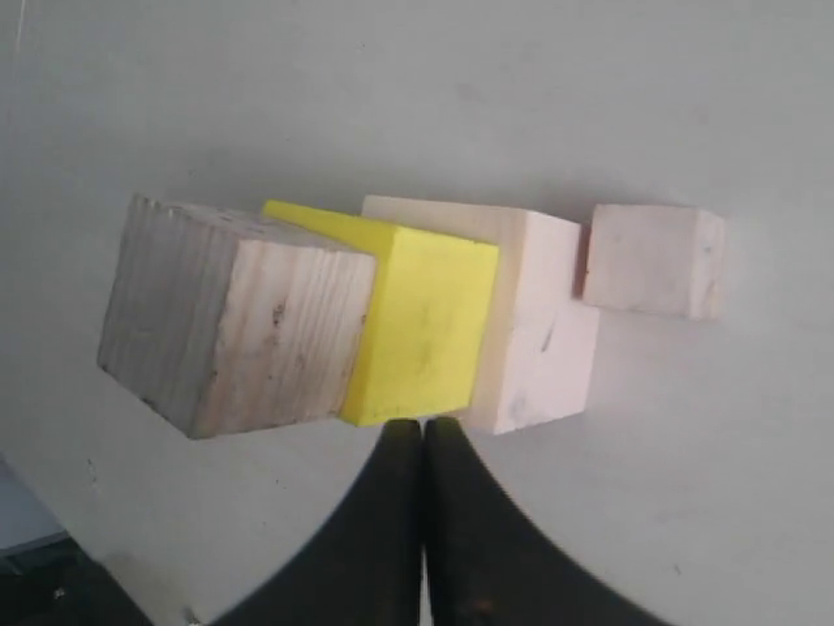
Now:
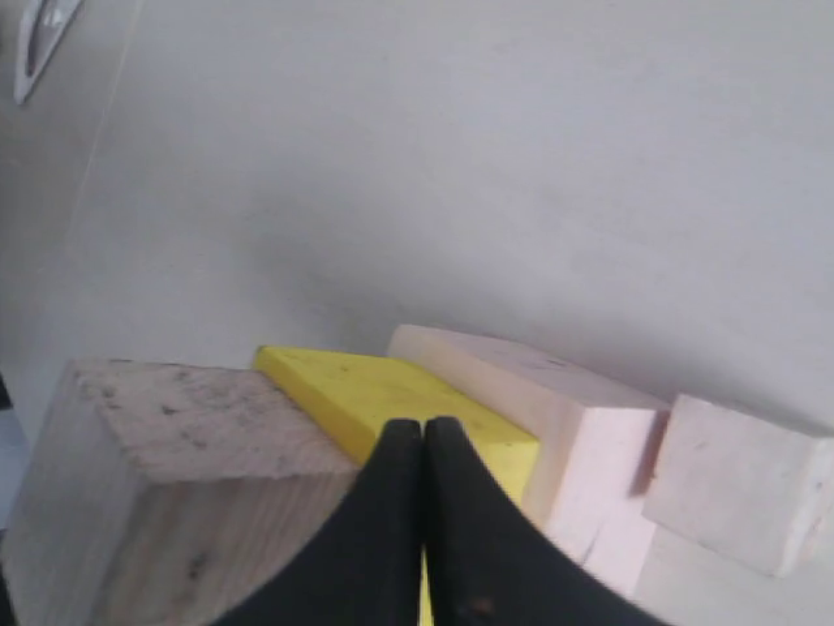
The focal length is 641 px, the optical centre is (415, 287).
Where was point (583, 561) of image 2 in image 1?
[545, 345]
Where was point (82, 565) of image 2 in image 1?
[192, 322]
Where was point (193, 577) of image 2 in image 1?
[276, 324]
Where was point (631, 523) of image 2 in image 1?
[574, 320]
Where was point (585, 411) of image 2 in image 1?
[528, 213]
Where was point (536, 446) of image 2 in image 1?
[496, 250]
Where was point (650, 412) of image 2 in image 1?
[577, 225]
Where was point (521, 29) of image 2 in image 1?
out of view
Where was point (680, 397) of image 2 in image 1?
[597, 206]
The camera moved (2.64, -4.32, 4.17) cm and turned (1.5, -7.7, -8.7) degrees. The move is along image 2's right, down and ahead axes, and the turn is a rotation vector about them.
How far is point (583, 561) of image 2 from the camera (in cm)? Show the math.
Same point in image 1: (545, 345)
Lens distortion: small
With the camera's turn undone = (545, 345) rotated by (-1.5, 7.7, 8.7) degrees = (626, 391)
Shift in y = 391 − 561 = -170 px
Pixels from centre = 391 − 287 = 104 px
Depth = (focal length × move down − pixels from centre × move ahead) ÷ shift = (641 × (-4.32) − 104 × 4.17) ÷ (-170) = (-2769.12 − 433.68) ÷ (-170) = -3202.8 ÷ (-170) = 18.8 cm
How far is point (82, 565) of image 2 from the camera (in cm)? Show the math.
Same point in image 1: (192, 322)
Lens distortion: small
With the camera's turn undone = (192, 322) rotated by (-1.5, 7.7, 8.7) degrees = (280, 311)
Shift in y = 311 − 565 = -254 px
Pixels from centre = 311 − 287 = 24 px
Depth = (focal length × move down − pixels from centre × move ahead) ÷ shift = (641 × (-4.32) − 24 × 4.17) ÷ (-254) = (-2769.12 − 100.08) ÷ (-254) = -2869.2 ÷ (-254) = 11.3 cm
